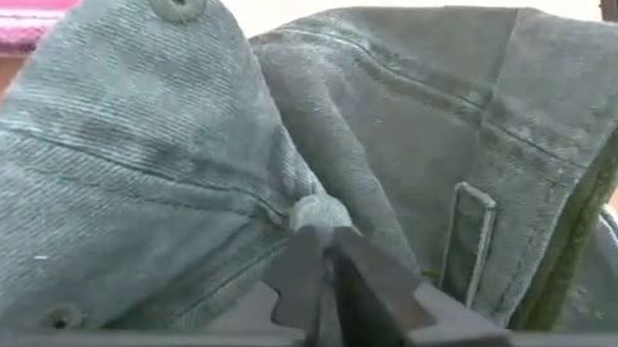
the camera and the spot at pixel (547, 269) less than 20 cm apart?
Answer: yes
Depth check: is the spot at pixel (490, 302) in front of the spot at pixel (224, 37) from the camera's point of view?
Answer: no
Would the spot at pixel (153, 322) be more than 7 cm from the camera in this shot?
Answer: yes
